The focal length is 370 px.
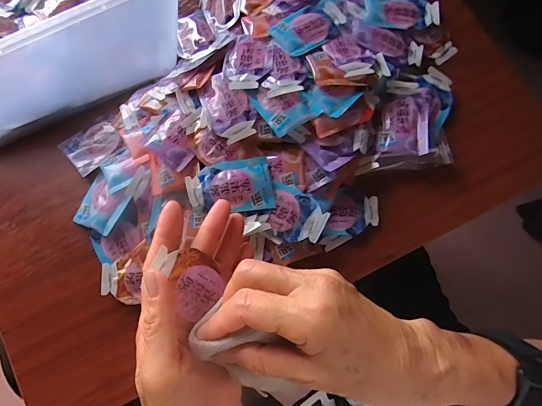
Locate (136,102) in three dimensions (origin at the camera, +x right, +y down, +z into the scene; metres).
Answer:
(-0.140, -0.104, 0.366)

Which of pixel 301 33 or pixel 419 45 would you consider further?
pixel 419 45

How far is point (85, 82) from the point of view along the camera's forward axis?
1.145ft

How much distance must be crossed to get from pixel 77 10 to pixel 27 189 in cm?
19.4

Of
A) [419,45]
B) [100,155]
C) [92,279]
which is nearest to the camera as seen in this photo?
[92,279]

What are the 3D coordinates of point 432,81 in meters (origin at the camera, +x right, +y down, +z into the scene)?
(0.160, -0.122, 0.394)

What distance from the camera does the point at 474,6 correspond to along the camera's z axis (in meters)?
1.33

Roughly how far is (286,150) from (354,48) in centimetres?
12.5

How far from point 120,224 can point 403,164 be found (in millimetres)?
279

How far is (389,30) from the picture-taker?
1.322ft

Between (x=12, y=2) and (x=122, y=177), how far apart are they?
216mm

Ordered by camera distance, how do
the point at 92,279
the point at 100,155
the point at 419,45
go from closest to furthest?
the point at 92,279 → the point at 100,155 → the point at 419,45

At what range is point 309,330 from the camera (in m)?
0.20

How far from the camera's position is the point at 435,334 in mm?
244

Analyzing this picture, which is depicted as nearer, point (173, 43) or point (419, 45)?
point (173, 43)

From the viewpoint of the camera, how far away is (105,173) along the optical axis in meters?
0.34

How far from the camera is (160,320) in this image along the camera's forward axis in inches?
7.91

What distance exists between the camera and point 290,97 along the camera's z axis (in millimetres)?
345

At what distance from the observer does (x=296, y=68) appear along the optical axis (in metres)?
0.35

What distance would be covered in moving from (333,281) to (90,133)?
0.962 feet

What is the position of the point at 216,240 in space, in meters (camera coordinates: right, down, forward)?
(-0.038, 0.026, 0.251)

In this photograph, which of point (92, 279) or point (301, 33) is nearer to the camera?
point (92, 279)
